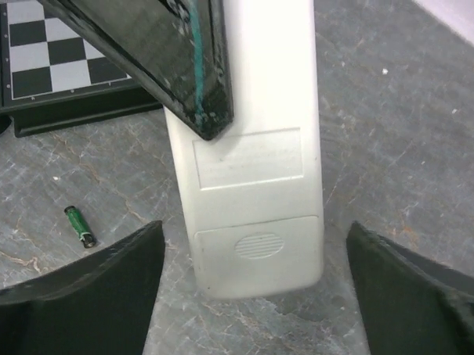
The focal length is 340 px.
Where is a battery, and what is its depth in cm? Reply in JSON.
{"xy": [79, 226], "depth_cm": 29.8}
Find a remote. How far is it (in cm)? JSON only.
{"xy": [247, 172], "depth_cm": 12.1}
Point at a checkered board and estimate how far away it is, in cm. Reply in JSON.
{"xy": [54, 66], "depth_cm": 33.8}
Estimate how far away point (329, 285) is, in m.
0.305
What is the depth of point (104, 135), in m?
0.351
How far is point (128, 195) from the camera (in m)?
0.324
